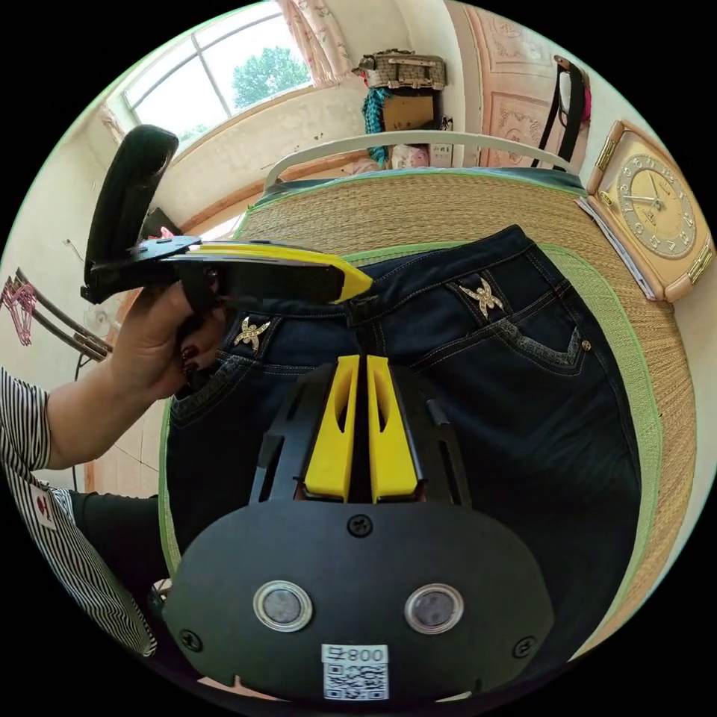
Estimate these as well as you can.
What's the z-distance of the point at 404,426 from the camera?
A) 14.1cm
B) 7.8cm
B
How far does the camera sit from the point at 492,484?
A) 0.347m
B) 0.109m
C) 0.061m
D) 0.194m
B
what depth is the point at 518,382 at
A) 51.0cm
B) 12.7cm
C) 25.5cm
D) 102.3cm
B
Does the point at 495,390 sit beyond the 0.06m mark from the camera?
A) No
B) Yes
B
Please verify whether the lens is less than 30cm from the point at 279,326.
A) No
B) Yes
B
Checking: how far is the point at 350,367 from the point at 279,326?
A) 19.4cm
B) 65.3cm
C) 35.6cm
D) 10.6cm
D
